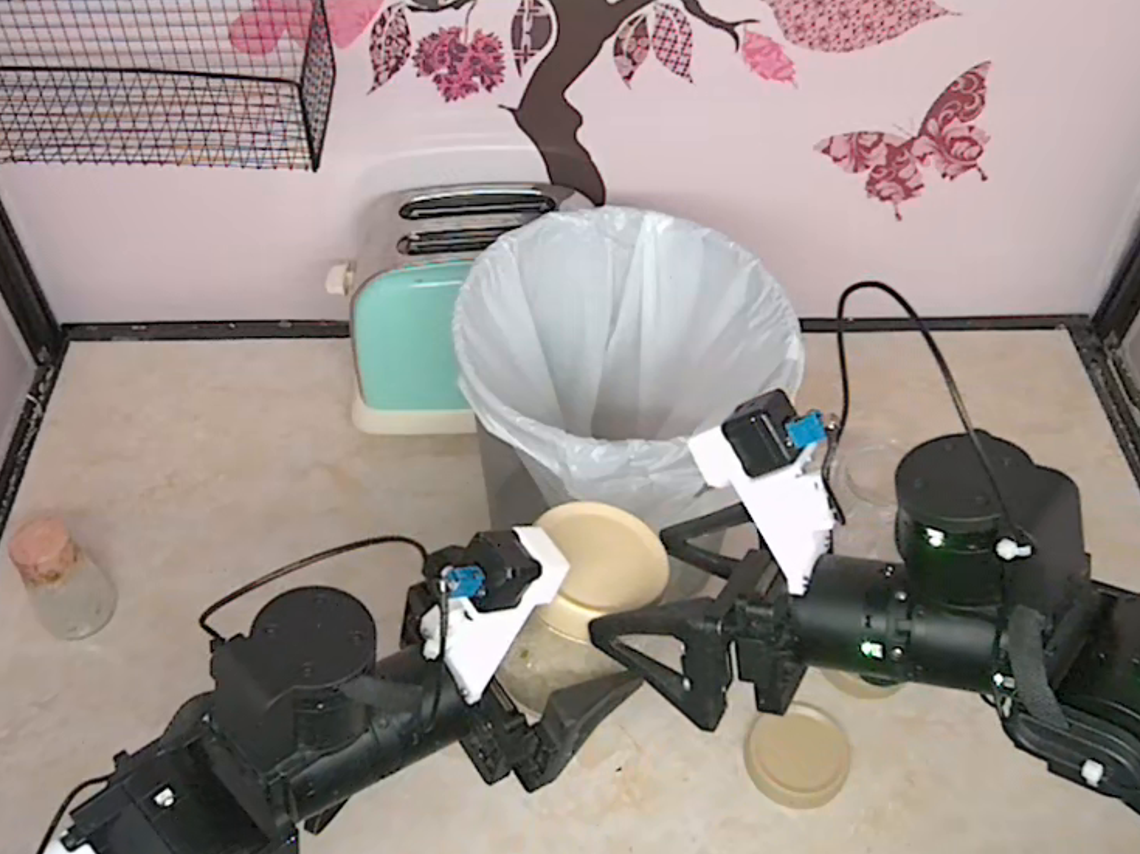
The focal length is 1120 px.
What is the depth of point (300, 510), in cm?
108.9
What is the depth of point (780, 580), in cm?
53.9
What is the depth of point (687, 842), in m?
0.88
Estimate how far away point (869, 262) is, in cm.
118.1
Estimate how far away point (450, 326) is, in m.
0.85
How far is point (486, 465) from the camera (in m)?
0.94
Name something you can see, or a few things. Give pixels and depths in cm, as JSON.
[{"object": "small jar pink lid", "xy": [67, 585], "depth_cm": 93.8}, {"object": "mint green toaster", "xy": [405, 299], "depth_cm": 102.5}]
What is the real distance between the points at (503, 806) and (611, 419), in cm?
35.5
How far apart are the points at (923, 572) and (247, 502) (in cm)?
75.2
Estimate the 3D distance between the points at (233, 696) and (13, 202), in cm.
84.1
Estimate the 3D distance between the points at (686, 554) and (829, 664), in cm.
12.5
